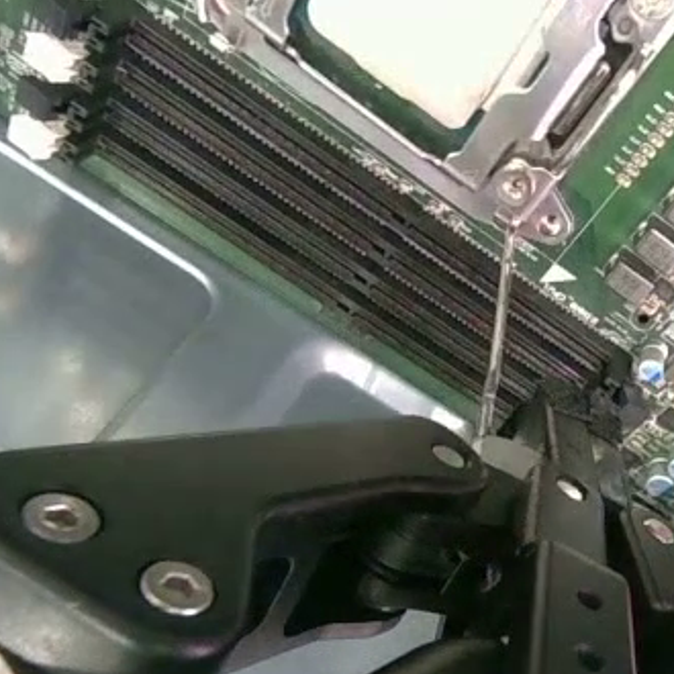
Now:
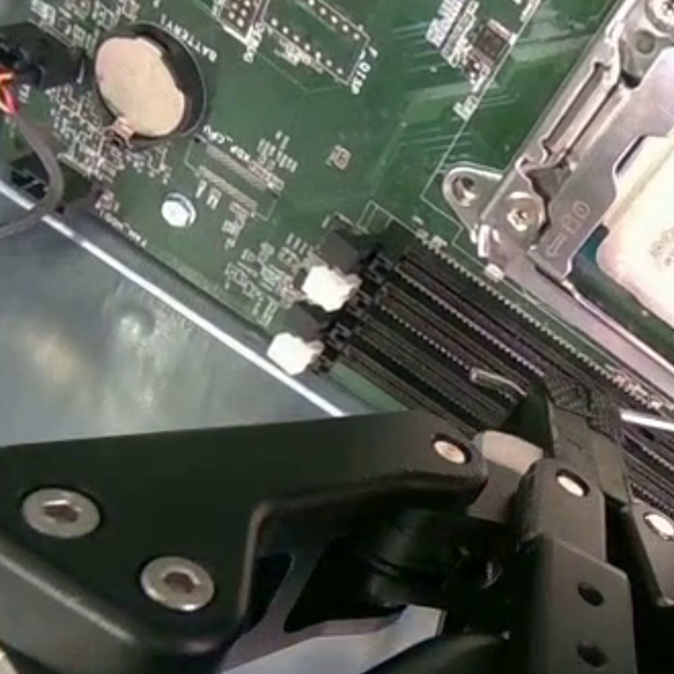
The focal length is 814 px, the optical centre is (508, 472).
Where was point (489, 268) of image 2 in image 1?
[216, 38]
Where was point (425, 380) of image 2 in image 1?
[184, 173]
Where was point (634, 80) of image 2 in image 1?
out of view
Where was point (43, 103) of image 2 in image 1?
out of view
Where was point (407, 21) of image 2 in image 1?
out of view
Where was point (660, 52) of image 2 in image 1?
out of view
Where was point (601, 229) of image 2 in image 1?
out of view
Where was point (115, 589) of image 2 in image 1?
on the gripper
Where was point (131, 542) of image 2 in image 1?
on the gripper
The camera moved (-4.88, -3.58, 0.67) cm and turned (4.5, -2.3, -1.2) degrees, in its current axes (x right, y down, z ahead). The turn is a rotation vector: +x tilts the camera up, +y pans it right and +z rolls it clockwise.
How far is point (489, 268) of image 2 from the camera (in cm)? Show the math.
Match in image 1: (216, 38)
Lens distortion: small
Corrected for the turn = (216, 38) rotated by (-4.5, 2.3, 1.2) degrees = (270, 117)
Shift in x = 270 − 489 = -219 px
Pixels from centre = 270 − 508 = -238 px
Depth = (focal length × move right − pixels from centre × move ahead) / shift = (814 × (-4.88) − (-238) × 0.67) / (-219) = (-3972.32 − (-159.46)) / (-219) = -3812.86 / (-219) = 17.4 cm
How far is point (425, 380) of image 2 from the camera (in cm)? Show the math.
Match in image 1: (184, 173)
Lens distortion: small
Corrected for the turn = (184, 173) rotated by (-4.5, 2.3, 1.2) degrees = (234, 241)
Shift in x = 234 − 425 = -191 px
Pixels from centre = 234 − 508 = -274 px
Depth = (focal length × move right − pixels from centre × move ahead) / shift = (814 × (-4.88) − (-274) × 0.67) / (-191) = (-3972.32 − (-183.58)) / (-191) = -3788.74 / (-191) = 19.8 cm
